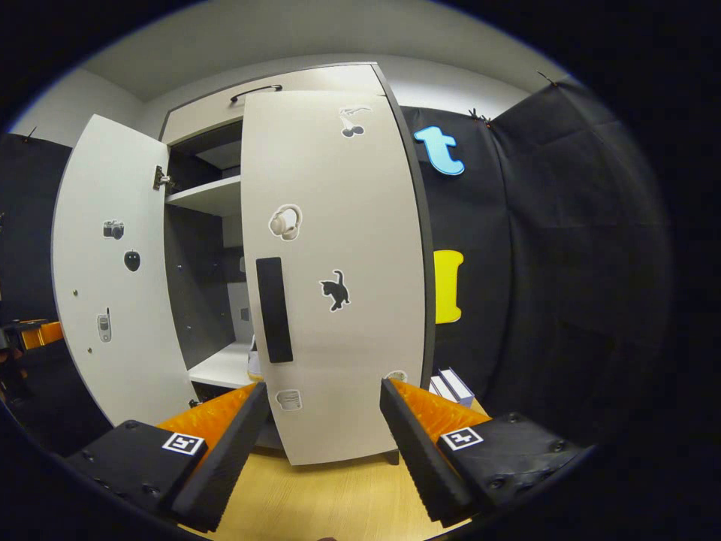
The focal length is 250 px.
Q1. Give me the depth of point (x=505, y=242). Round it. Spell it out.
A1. ninety centimetres

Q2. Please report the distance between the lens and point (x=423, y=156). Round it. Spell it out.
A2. eighty-six centimetres

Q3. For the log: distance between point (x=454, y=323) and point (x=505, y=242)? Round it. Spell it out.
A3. forty-five centimetres

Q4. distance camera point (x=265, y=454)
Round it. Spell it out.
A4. forty-four centimetres

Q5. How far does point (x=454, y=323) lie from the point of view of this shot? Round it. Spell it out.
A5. ninety-one centimetres

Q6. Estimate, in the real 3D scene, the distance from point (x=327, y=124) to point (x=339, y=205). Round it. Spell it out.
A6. seventeen centimetres

